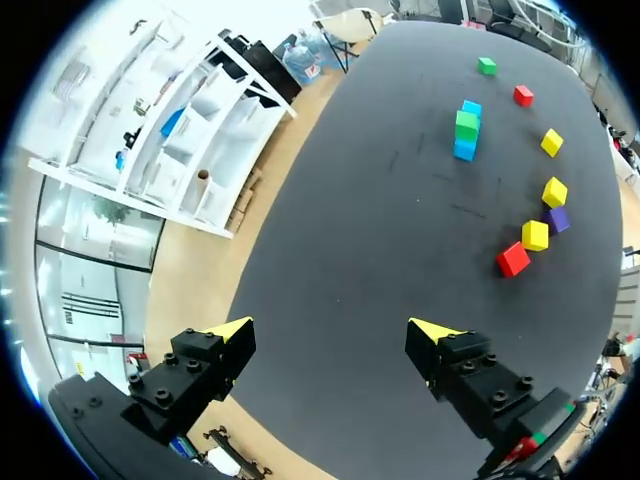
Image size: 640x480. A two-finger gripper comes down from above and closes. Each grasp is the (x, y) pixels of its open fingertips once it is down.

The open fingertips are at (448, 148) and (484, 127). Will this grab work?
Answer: Yes

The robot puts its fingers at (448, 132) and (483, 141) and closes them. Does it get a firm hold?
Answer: Yes

